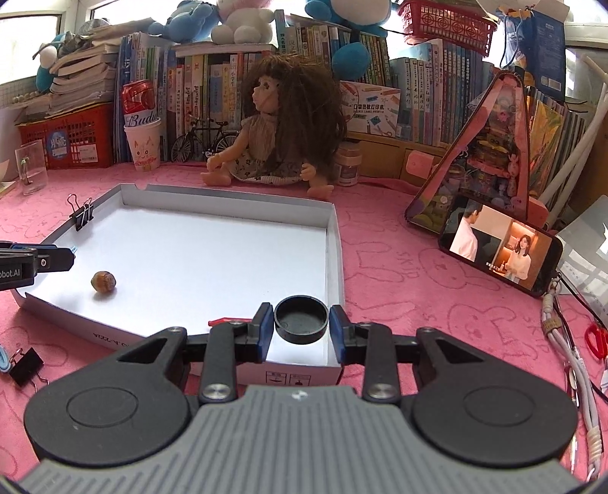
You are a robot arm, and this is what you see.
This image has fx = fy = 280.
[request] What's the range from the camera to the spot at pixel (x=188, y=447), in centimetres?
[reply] 4 cm
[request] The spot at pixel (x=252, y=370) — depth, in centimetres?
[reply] 15 cm
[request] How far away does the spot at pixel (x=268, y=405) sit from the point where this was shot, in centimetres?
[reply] 5 cm
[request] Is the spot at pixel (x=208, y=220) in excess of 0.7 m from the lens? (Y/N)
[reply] N
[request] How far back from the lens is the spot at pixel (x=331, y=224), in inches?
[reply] 12 in
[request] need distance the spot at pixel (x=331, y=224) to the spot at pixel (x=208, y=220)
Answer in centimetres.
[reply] 15 cm
